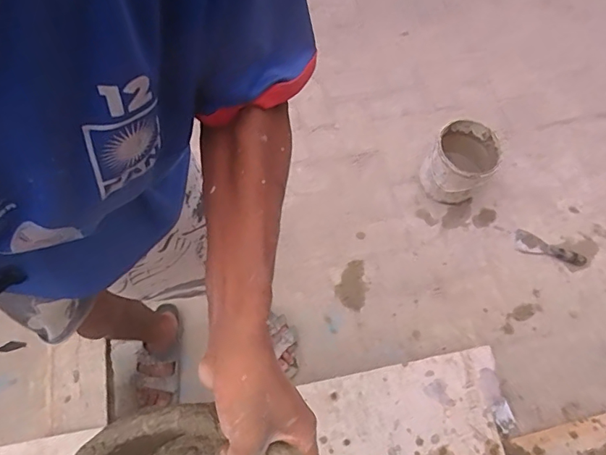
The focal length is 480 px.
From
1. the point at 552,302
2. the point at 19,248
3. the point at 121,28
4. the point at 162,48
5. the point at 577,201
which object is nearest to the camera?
the point at 121,28

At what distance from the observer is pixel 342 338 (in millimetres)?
1224

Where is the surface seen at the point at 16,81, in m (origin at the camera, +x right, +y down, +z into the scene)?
(-0.137, -0.070, 0.232)

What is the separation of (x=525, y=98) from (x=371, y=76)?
0.54 m

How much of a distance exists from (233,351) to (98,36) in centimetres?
21.3

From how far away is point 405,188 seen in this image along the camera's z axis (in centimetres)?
140.0

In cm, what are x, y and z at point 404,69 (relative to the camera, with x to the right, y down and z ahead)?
(31.7, -49.3, 150.7)

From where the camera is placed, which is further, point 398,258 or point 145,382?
point 398,258

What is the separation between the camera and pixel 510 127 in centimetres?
152.0

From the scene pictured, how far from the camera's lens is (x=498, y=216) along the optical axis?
1.35 m

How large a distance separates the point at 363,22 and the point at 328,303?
0.95 metres

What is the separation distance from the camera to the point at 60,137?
0.921 feet

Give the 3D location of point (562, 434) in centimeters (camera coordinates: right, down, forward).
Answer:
(57.7, 45.8, 106.6)

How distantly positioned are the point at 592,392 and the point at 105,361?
3.624 feet

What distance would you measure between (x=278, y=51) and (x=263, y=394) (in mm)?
251

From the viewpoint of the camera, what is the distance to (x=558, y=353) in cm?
119.8

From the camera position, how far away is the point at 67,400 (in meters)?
0.94

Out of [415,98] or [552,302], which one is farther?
[415,98]

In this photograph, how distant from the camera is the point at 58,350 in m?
0.98

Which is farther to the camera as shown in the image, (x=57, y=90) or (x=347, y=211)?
(x=347, y=211)

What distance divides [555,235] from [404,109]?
22.71 inches

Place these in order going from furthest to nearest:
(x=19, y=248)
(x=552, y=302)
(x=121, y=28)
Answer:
(x=552, y=302), (x=19, y=248), (x=121, y=28)

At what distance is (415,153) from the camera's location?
4.645 feet
